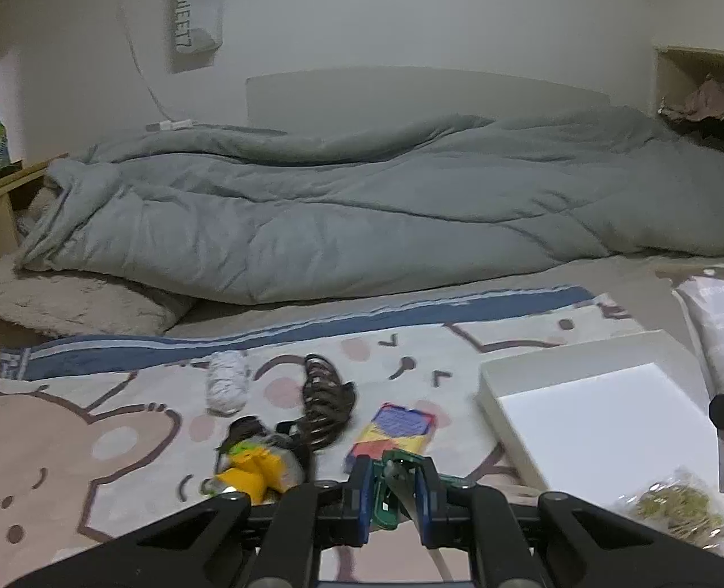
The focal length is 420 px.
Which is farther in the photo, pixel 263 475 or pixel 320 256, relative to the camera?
pixel 320 256

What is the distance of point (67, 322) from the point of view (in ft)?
1.735

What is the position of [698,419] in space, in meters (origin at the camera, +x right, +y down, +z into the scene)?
(0.391, 0.129, 0.362)

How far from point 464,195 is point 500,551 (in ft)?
2.483

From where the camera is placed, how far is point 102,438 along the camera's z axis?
16.24 inches

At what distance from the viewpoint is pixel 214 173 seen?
2.543 ft

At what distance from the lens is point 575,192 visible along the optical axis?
78.1 centimetres

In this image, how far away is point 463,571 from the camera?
0.260 metres

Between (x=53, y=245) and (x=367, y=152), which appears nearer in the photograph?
(x=53, y=245)

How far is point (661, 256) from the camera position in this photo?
32.51 inches

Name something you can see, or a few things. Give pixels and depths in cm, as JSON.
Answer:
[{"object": "white roll", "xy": [229, 388], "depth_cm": 45.5}, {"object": "grey duvet", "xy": [368, 209], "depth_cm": 75.1}, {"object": "white box", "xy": [595, 430], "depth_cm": 37.6}, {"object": "yellow headlamp", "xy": [254, 467], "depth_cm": 33.8}, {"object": "beige pillow", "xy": [56, 305], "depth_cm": 52.9}, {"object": "colourful card pack", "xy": [396, 430], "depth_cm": 39.4}]

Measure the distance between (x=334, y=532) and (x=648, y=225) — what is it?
0.967m

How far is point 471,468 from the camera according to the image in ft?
1.184

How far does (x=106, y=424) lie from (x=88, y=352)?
0.147 meters

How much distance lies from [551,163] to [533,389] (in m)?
0.692

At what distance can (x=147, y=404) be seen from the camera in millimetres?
462

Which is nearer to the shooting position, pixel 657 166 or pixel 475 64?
pixel 657 166

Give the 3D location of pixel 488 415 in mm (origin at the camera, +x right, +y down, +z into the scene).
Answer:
(131, 124, 410)
